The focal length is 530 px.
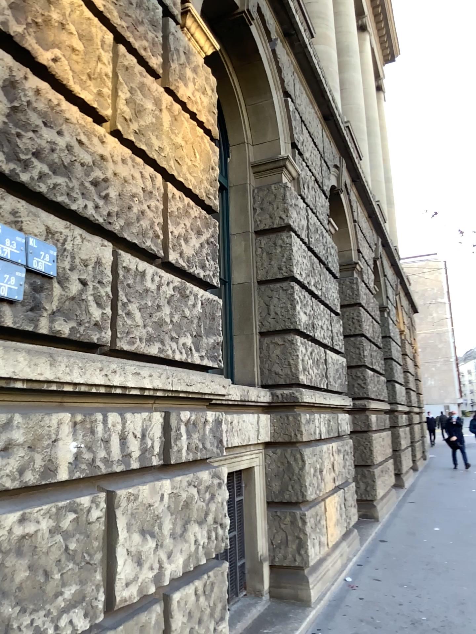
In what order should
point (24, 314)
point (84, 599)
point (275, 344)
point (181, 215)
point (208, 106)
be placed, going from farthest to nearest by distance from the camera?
point (275, 344)
point (208, 106)
point (181, 215)
point (84, 599)
point (24, 314)

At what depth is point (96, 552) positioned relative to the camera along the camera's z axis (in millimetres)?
1957

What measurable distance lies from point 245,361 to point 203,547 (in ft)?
7.65

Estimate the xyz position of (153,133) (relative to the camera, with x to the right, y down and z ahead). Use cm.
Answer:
(-43, -91, 273)

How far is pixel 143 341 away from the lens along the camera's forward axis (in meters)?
2.42

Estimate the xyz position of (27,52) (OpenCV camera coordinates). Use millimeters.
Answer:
(-762, -939, 1916)

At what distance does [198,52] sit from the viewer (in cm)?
337

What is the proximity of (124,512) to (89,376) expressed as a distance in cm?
60

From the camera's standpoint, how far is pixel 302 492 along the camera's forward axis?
16.2 feet

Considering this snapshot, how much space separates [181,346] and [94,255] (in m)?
0.81

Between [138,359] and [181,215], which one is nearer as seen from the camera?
[138,359]

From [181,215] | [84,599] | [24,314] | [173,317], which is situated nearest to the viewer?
[24,314]

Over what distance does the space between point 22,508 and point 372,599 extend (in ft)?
13.2

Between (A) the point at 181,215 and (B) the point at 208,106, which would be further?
(B) the point at 208,106

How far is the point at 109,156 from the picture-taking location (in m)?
2.34

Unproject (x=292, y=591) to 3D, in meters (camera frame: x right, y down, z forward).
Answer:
(0.47, 2.36, 4.42)

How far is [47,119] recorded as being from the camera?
6.48ft

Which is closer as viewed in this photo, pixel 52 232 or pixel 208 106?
pixel 52 232

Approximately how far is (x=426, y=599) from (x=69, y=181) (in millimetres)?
4471

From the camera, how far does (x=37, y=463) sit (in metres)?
1.73

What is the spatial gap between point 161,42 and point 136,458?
7.24ft

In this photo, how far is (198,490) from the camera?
274cm

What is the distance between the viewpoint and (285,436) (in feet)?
15.7
